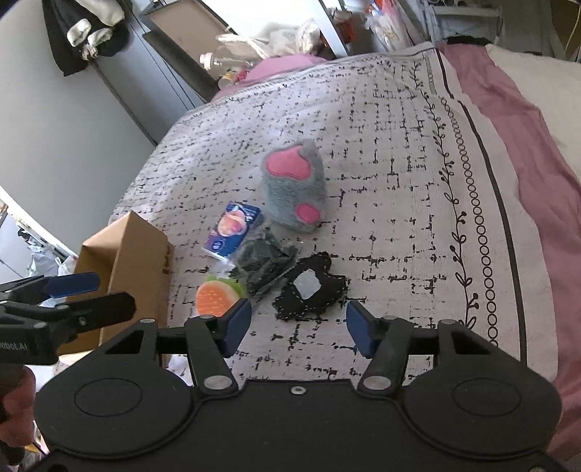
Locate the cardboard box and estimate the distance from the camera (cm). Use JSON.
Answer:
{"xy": [127, 261], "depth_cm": 28.1}

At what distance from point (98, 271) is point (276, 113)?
1.444ft

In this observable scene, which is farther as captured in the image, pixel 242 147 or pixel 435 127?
pixel 242 147

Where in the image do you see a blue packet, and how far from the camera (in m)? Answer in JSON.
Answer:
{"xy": [232, 230], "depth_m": 0.309}

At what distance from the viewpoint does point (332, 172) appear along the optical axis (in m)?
0.33

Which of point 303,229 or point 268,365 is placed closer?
point 268,365

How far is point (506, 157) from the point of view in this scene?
243 millimetres

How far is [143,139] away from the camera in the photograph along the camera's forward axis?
1.52 metres

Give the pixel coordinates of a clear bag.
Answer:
[263, 261]

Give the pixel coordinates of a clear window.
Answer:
(309, 288)

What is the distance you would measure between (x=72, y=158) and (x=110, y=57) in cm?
62.5

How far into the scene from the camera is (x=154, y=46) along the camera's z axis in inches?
25.94

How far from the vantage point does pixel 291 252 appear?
257 mm

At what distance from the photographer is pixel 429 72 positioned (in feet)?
1.31

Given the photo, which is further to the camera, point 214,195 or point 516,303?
point 214,195

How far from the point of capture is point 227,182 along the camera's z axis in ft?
1.32

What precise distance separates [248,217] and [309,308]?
0.14 metres

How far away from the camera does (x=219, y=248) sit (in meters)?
0.30

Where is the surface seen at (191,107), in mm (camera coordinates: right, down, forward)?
(-600, -746, 1319)

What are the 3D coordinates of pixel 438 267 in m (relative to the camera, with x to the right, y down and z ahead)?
(0.124, 0.024, 0.217)

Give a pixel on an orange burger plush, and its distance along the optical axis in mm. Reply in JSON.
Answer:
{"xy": [214, 296], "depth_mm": 242}

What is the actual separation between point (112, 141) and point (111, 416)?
5.908 ft
